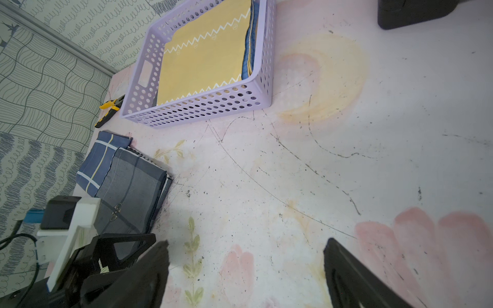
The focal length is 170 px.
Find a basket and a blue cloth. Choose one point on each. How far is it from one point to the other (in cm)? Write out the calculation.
Basket: pixel (247, 95), depth ~ 26.3 cm
Blue cloth: pixel (91, 173), depth ~ 52.0 cm
Offset across the image ~ 48.6 cm
Depth offset = 52.0 - 26.3 = 25.7 cm
Straight-line distance = sqrt(offset across the image**2 + depth offset**2) = sqrt(48.6**2 + 25.7**2) = 55.0 cm
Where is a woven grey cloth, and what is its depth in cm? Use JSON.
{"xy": [131, 191], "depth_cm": 40.9}
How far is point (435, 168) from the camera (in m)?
0.18
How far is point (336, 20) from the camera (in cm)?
28.3
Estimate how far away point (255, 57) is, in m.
0.23
